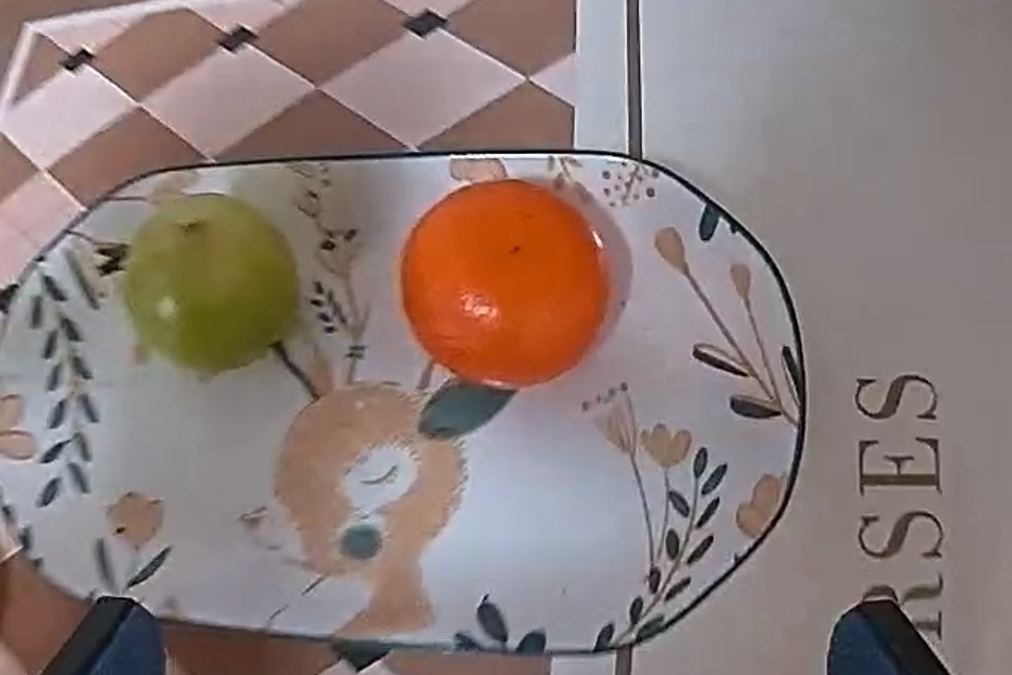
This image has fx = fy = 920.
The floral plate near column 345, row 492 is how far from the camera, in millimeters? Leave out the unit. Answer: 292
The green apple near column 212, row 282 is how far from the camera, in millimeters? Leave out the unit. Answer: 264
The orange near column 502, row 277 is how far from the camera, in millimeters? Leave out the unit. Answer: 256
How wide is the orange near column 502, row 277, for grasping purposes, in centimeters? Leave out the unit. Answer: 6.0
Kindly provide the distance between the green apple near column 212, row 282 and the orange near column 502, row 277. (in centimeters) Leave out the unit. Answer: 8.6
